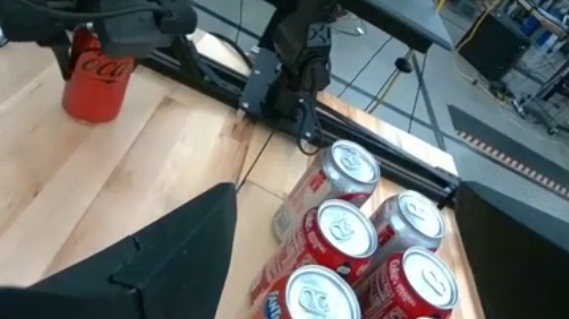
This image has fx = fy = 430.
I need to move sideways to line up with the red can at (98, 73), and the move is 0.243 metres to the left.
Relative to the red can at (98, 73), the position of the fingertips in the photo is lower.
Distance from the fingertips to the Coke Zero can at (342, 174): 0.281 metres.
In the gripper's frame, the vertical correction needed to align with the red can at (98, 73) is 0.054 metres down.
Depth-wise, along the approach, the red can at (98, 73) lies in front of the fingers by 0.356 metres.
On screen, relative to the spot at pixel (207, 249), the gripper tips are higher.
